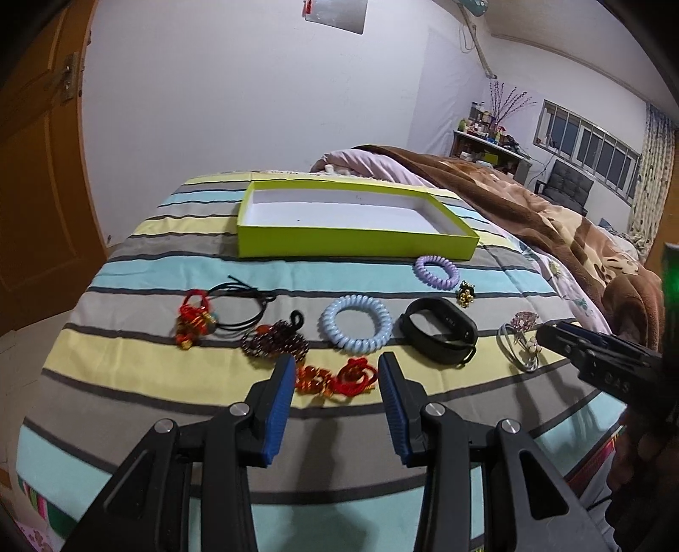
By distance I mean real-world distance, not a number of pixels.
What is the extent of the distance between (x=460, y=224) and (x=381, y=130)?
155.8 centimetres

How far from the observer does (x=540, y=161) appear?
5.416 ft

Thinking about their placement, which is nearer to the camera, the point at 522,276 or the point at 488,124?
the point at 522,276

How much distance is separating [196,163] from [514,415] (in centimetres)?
136.8

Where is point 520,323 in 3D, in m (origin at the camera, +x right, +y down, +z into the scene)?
(0.192, 0.033, 0.219)

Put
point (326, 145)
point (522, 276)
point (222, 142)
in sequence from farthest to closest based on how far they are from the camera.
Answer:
point (326, 145) > point (222, 142) > point (522, 276)

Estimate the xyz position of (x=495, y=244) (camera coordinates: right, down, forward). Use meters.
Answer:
(0.249, -0.073, 0.345)

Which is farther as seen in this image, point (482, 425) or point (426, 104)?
point (426, 104)

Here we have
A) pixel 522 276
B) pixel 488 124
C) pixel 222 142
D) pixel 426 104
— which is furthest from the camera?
pixel 488 124

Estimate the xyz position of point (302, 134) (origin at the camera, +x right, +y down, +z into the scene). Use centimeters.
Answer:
(-17.8, -85.9, 123.7)

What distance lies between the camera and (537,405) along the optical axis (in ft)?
0.480

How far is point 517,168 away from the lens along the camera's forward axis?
168.1 centimetres

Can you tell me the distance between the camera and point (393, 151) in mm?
735

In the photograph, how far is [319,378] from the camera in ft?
0.499

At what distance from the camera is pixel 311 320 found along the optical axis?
0.194 metres

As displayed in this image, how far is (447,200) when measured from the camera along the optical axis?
0.469 m

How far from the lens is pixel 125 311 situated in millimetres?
168

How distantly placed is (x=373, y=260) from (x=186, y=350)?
0.194 m

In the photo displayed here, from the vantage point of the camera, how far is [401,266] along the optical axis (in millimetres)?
266

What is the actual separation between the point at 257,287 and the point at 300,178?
0.312m

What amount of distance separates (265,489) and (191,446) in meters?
0.063

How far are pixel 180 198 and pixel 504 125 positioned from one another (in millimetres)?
2820

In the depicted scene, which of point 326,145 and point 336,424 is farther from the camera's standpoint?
point 326,145
